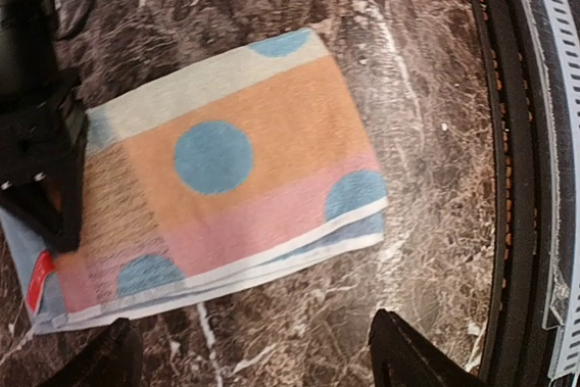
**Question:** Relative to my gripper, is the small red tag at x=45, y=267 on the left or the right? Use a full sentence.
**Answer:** Aligning the TCP with the small red tag at x=45, y=267 requires a shift to the left.

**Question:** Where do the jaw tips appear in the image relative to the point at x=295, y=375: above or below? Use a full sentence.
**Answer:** The jaw tips appear above the point at x=295, y=375 in the image.

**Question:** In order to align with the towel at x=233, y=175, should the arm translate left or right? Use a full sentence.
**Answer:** The lateral correction needed for the towel at x=233, y=175 is to the left.

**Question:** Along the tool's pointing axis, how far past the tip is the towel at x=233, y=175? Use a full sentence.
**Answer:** To be level with the towel at x=233, y=175, the gripper must still advance 12.3 cm.

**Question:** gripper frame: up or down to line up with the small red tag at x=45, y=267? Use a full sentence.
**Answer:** In the gripper frame, the vertical direction toward the small red tag at x=45, y=267 is down.

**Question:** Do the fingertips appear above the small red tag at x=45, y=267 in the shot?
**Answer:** No.

